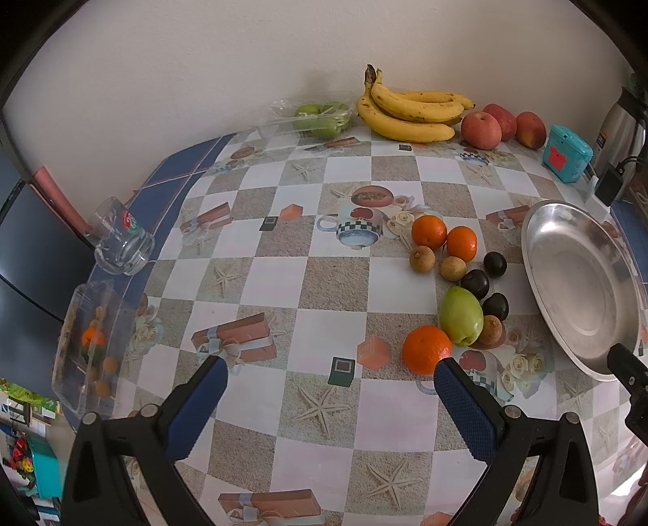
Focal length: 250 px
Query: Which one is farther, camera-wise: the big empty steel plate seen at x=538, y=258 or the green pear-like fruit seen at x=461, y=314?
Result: the big empty steel plate
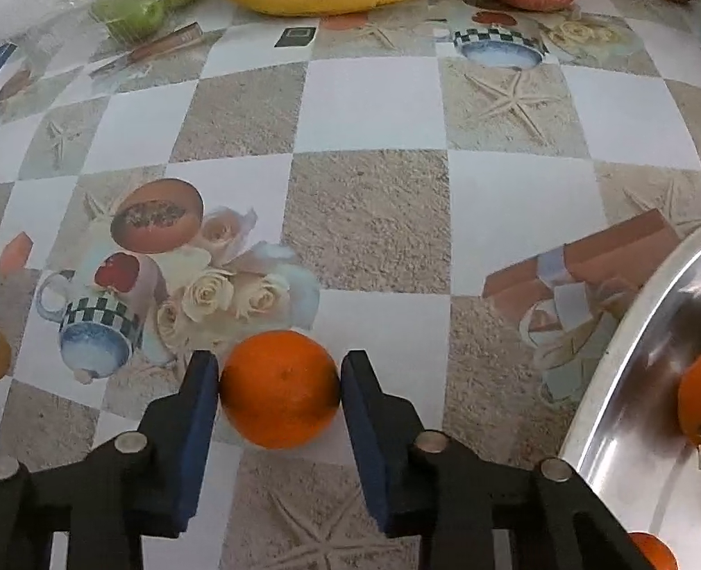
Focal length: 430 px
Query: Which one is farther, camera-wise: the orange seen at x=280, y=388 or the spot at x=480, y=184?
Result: the spot at x=480, y=184
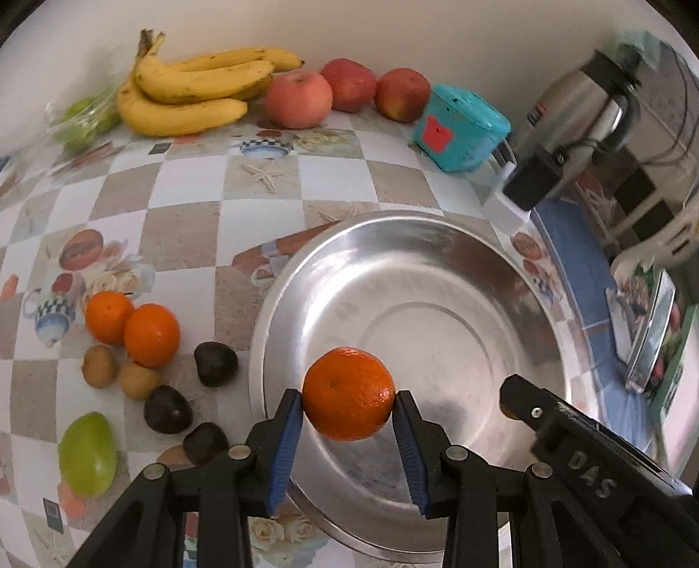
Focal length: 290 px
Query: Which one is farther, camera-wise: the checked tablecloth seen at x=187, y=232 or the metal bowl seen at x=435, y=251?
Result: the metal bowl
